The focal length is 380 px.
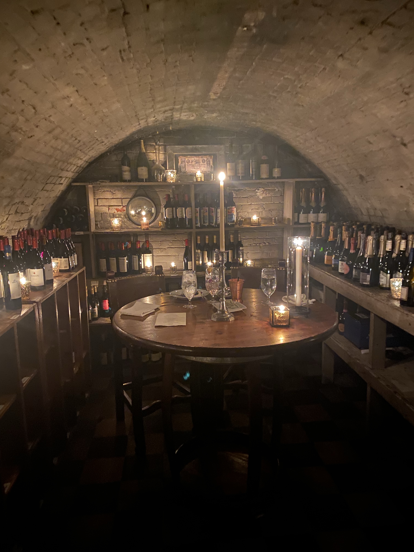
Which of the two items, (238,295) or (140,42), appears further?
(238,295)

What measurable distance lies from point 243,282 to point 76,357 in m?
1.56

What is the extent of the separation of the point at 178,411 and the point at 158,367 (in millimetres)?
783

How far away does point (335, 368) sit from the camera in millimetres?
3617

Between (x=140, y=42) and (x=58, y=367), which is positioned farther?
(x=58, y=367)

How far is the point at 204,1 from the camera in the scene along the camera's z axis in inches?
66.6

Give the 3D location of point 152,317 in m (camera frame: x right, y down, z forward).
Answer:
(-0.31, 0.24, 2.21)

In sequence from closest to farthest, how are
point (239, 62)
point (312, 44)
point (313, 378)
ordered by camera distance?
point (312, 44) → point (239, 62) → point (313, 378)

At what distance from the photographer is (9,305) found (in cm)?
198

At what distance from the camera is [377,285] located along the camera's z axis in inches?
115

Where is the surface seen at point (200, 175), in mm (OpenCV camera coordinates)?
(-70, -1029, 3936)

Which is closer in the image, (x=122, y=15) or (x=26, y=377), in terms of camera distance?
(x=122, y=15)

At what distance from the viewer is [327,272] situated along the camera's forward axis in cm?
345

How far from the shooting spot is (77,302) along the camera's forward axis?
320cm

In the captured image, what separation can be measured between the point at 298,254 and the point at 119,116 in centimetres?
188

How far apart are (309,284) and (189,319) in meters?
1.87

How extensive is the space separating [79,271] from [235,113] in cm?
203

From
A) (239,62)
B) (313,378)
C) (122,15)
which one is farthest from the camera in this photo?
(313,378)

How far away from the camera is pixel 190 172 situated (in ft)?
13.7

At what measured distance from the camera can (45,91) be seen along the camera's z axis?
200 centimetres

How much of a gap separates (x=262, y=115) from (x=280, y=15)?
5.66 ft

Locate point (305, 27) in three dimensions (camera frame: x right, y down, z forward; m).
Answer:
(0.48, -1.21, 1.86)

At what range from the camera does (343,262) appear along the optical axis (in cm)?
330
